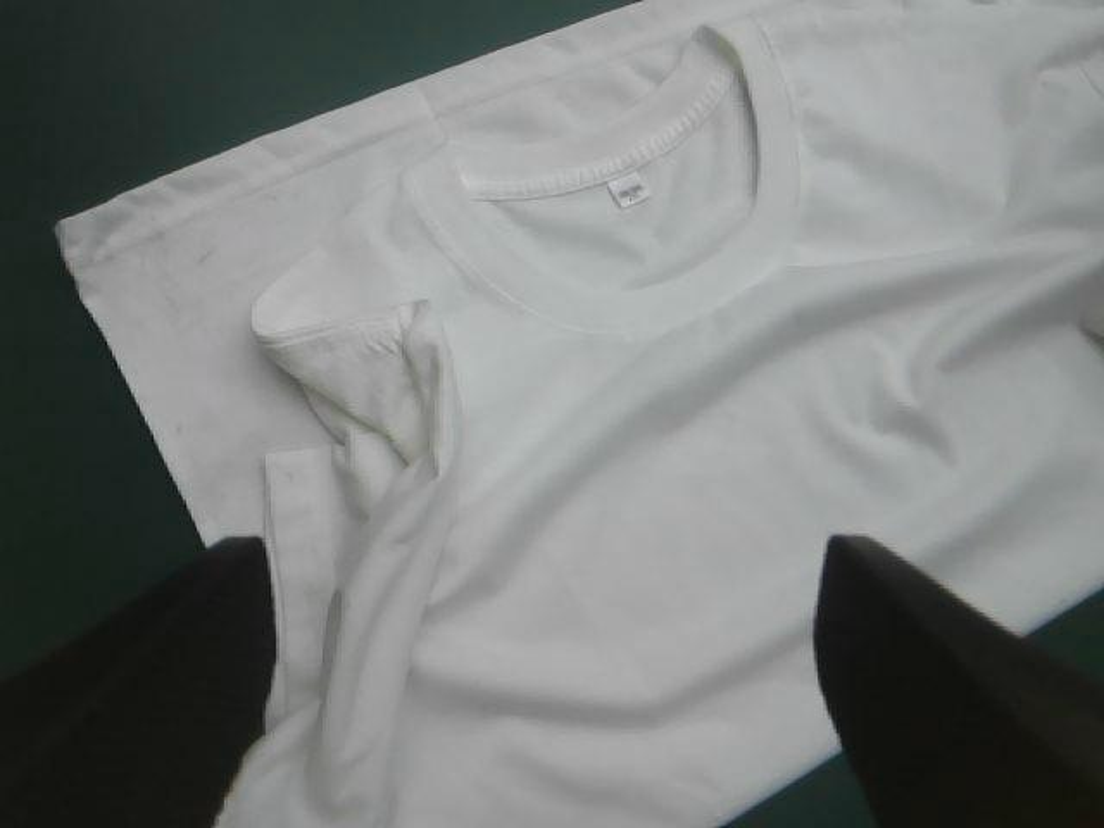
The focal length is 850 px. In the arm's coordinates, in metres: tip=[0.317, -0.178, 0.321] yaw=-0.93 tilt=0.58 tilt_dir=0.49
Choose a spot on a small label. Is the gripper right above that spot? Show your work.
Small label: pixel (633, 188)
Going straight down, the gripper lands at: (498, 568)
Error right in the picture ≈ 0.065 m
Error up in the picture ≈ 0.169 m
Picture right, in the arm's axes = (cos(yaw), sin(yaw)) = (cos(-0.93), sin(-0.93)) = (0.598, -0.802)
Picture up, in the arm's axes = (-sin(yaw), cos(yaw)) = (0.802, 0.598)
Move = error right × picture right + error up × picture up = 0.065 × (0.598, -0.802) + 0.169 × (0.802, 0.598) = (0.174, 0.049) m
New position = tip + move = (0.317, -0.178) + (0.174, 0.049) = (0.491, -0.129) m
Distance to move = √(0.174² + 0.049²) = 0.181 m
Lined up (within 0.02 m)? 0.181 ≥ 0.02, so no
